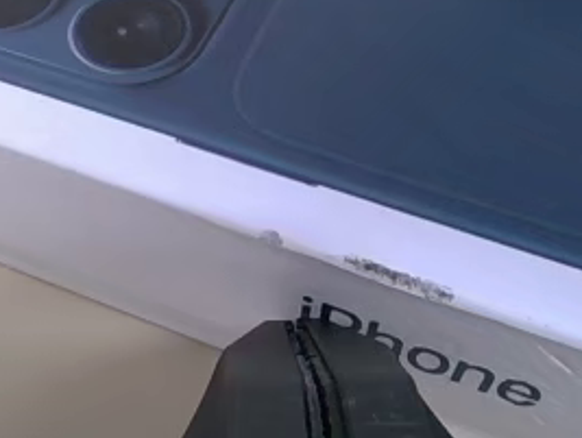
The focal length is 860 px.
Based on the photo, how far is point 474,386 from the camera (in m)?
0.098

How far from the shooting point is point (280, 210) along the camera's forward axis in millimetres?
91

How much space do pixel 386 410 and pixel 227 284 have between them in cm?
3.3

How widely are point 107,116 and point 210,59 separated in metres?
0.015

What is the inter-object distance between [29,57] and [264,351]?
0.048 m

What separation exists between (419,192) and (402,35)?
24mm

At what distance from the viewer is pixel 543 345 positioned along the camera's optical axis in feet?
0.285

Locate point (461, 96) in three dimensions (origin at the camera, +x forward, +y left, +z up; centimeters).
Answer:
(10.1, -1.9, 1.4)

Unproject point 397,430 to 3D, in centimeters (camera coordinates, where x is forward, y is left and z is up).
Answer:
(7.1, -0.9, -1.7)

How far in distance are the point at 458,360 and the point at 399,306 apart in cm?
1.1

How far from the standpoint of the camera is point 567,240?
0.297ft

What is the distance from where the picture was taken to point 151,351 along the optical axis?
11.6cm

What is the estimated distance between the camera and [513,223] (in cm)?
9.1

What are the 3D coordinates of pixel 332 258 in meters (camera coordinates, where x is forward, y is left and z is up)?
(0.088, -0.004, -0.004)

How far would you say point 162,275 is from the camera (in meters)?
0.105

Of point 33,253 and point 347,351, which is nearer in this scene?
point 347,351

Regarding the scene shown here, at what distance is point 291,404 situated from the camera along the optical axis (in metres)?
0.073

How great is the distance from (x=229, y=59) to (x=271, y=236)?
0.026 m

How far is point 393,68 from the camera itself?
0.104 meters
